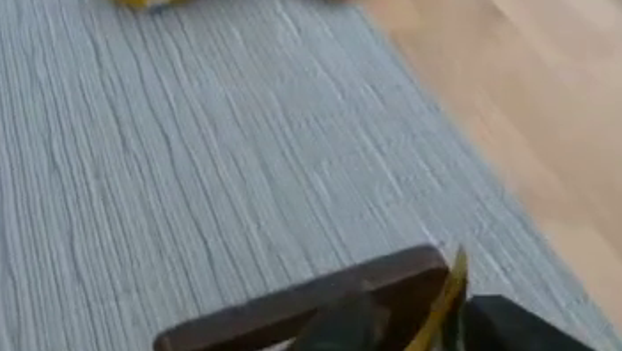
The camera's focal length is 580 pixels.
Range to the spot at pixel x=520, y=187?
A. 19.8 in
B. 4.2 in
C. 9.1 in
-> C. 9.1 in
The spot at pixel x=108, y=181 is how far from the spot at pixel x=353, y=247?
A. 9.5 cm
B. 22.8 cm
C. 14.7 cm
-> A. 9.5 cm
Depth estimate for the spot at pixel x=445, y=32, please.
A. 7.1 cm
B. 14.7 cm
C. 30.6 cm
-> C. 30.6 cm
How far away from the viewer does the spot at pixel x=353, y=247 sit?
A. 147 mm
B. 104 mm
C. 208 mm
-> C. 208 mm
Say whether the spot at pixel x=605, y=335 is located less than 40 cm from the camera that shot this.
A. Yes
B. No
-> A. Yes
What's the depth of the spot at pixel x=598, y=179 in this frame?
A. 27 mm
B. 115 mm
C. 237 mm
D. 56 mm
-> C. 237 mm
